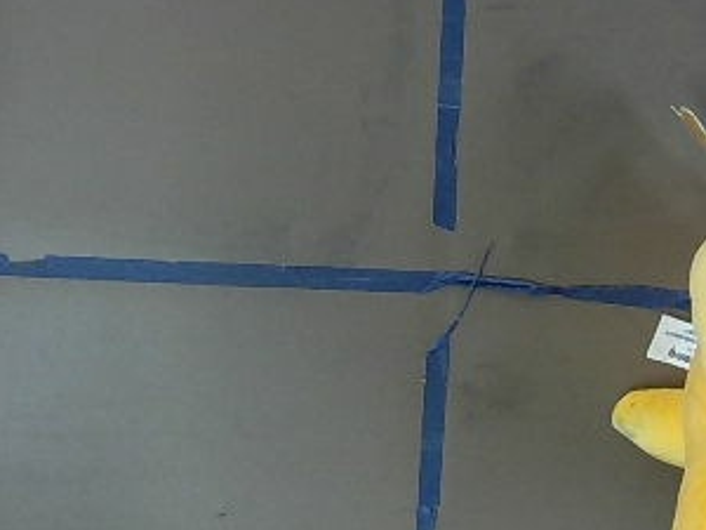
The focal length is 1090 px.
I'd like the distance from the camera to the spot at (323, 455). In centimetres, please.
47.7
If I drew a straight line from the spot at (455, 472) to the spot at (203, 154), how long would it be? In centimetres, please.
17.6
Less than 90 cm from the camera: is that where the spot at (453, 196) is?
yes
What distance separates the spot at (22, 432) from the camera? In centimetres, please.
47.8
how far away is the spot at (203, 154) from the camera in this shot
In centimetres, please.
46.7
